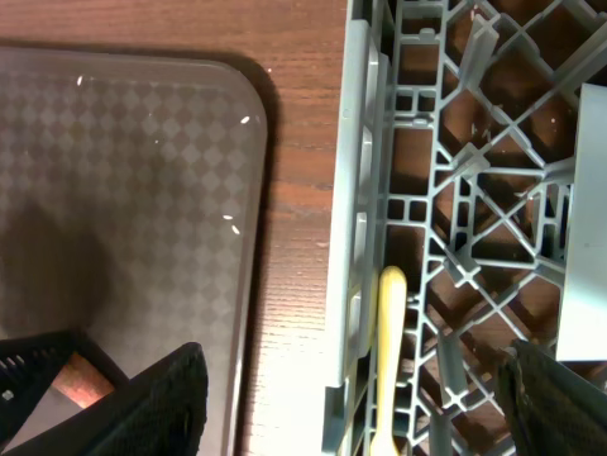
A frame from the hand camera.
Operator: Vertical misalignment, gripper frame, to the grey rack seen at (x=383, y=109): how much and which way? [inches]
Robot: Estimate: 1.4 inches up.
Operator: How far away along the pointing direction is the yellow spoon seen at (x=392, y=279) from the gripper fingertips? [inches]
Robot: Looks like 5.4 inches.
Operator: In the direction the gripper is pointing, how far off is the grey rack seen at (x=383, y=109)? [inches]
Robot: I'd say 6.1 inches.
Operator: Which way is the yellow spoon seen at (x=392, y=279) from the fingertips, left or right, and how far? [inches]
Robot: Approximately 1.0 inches to the right.
Operator: The grey rack seen at (x=383, y=109) sideways from the fingers: how far? [inches]
Robot: Roughly 0.7 inches to the right.
